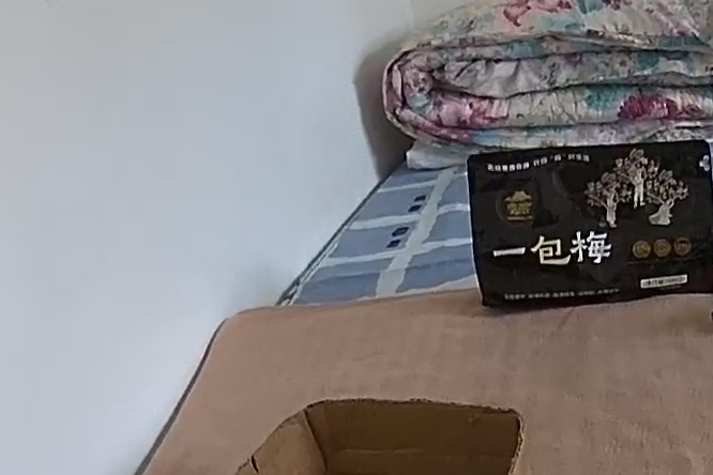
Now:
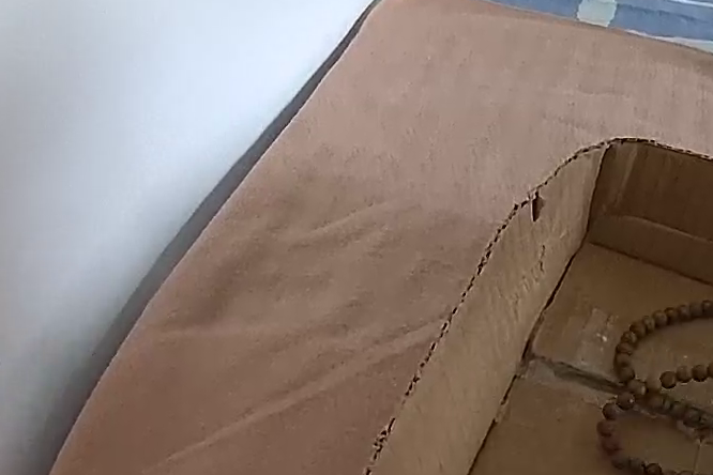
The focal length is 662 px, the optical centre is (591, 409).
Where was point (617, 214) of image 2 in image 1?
[336, 451]
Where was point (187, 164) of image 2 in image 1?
out of view
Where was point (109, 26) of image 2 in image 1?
[31, 402]
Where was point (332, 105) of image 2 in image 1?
[192, 417]
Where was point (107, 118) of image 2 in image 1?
[44, 455]
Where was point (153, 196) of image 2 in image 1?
out of view
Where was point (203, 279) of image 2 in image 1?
out of view
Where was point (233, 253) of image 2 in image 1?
out of view
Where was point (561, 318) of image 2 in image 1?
out of view
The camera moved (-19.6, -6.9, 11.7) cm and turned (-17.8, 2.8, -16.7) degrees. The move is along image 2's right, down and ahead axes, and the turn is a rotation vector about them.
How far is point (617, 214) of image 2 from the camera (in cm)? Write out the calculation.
In image 1: (336, 451)
Lens distortion: too large to triangulate
Estimated depth ≈ 29.8 cm
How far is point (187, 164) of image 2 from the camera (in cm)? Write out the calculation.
In image 1: out of view, so can't triangulate
Estimated depth ≈ 28.0 cm
